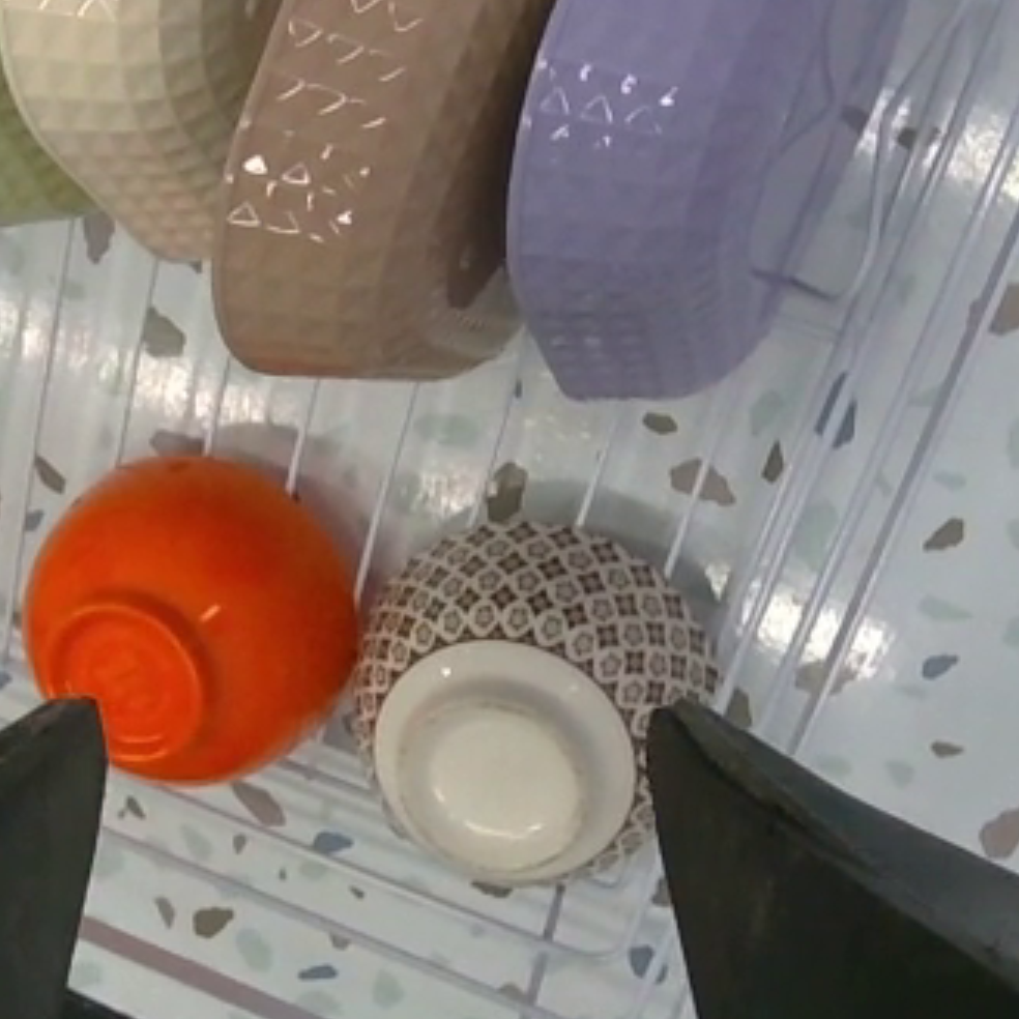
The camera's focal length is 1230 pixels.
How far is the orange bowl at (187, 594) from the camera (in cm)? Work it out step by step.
True size ≈ 10.1 cm
Edges: (77, 503), (306, 731)
Size in pixels = sqrt((306 - 77)^2 + (731 - 503)^2) = 323 px
Depth = focal length * true size / size in pixels = 1230 * 10.1 / 323 = 38.5 cm
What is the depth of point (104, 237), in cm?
41.0
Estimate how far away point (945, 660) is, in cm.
37.2
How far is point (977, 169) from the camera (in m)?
0.33
